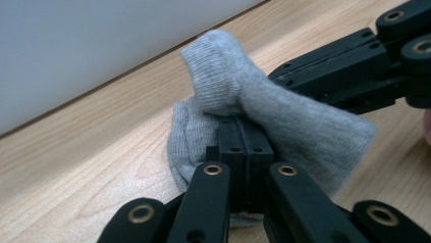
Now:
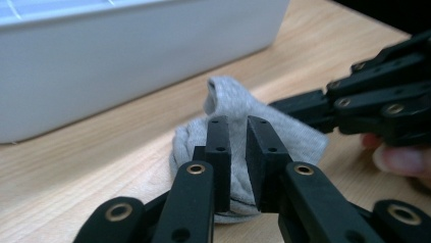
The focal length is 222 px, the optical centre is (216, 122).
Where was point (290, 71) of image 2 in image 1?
[313, 18]
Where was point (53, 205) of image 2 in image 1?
[27, 212]
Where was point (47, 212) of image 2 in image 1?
[20, 221]
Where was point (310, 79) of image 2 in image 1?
[340, 24]
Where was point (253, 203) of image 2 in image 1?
hidden
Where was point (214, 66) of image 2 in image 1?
[213, 24]
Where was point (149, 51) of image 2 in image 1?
[118, 11]
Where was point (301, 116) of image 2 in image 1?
moved
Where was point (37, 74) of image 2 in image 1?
out of view
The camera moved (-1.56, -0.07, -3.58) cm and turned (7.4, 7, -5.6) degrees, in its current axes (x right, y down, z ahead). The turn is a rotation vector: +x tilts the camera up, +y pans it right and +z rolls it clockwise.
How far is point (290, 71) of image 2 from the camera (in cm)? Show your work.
Same point in image 1: (313, 18)
Lens distortion: small
Corrected for the turn = (313, 18) rotated by (-7.4, -7, 5.6) degrees = (286, 62)
Disparity in y = 62 - 71 = -9 px, too small to triangulate
Depth ≈ 24.3 cm
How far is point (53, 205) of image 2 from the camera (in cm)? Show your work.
Same point in image 1: (27, 212)
Lens distortion: small
Corrected for the turn = (27, 212) rotated by (-7.4, -7, 5.6) degrees = (-52, 238)
Disparity in x = -52 - 53 = -105 px
Pixels from centre = -52 - 216 = -268 px
Depth = (focal length * move right - pixels from centre * move ahead) / disparity = (222 * (-1.56) - (-268) * (-3.58)) / (-105) = (-346.32 - 959.44) / (-105) = -1305.76 / (-105) = 12.4 cm
